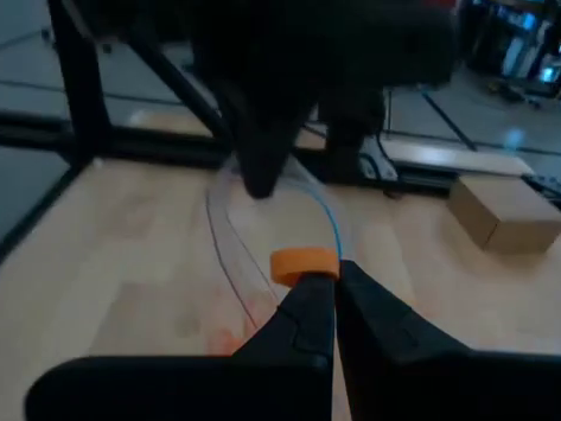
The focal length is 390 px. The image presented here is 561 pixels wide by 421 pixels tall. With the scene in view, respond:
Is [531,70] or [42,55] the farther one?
[531,70]

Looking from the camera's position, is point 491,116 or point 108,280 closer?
point 108,280

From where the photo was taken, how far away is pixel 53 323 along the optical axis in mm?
332

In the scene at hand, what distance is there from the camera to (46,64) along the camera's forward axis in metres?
2.85

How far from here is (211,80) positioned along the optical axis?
7.13 inches

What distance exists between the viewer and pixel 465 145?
2.84 metres

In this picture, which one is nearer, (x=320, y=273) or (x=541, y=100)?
(x=320, y=273)

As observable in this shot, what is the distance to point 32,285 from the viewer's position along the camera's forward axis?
14.27 inches

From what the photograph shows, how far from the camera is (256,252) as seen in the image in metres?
0.44

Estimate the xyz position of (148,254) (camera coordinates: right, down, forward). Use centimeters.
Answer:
(-14.0, 4.7, 41.4)

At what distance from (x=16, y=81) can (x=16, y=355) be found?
2.88 meters

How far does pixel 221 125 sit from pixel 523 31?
4.60 metres

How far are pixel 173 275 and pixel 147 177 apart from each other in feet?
0.64

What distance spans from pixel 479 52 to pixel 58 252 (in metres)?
4.86

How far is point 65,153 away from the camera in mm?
554

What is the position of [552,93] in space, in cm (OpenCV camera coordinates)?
(286.7, -124.0, 392.4)

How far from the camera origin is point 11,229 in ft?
1.38

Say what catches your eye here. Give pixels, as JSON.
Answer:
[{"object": "orange band", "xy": [303, 266]}]
